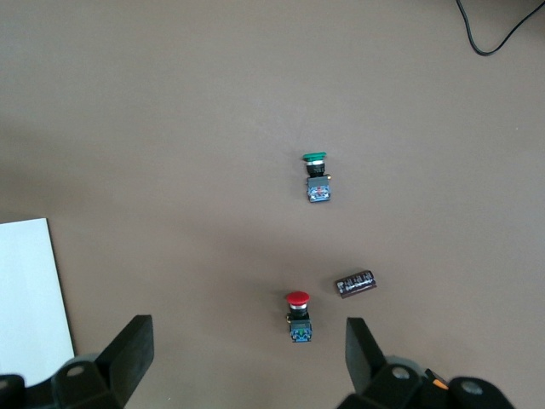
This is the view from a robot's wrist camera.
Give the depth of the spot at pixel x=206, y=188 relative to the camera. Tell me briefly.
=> It's about 0.565 metres away.
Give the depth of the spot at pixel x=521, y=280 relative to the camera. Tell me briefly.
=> It's about 0.553 metres away.
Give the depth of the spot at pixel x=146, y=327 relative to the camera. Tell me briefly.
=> It's about 0.143 metres away.
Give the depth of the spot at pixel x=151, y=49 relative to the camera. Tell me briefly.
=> It's about 0.549 metres away.
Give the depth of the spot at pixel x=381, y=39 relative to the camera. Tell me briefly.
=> It's about 0.530 metres away.
